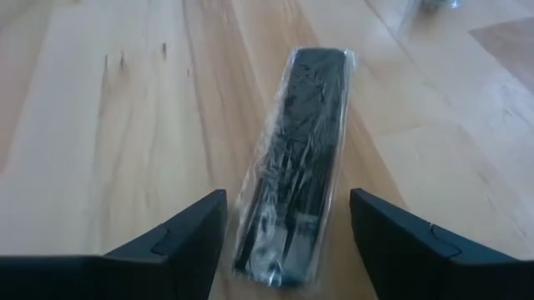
<question>need to line up on the black narrow plastic comb, how much each way</question>
<answer>0 mm left, then 13 mm up</answer>
<question>how much further does the gripper need to advance to be level with the black narrow plastic comb</question>
<answer>12 mm</answer>
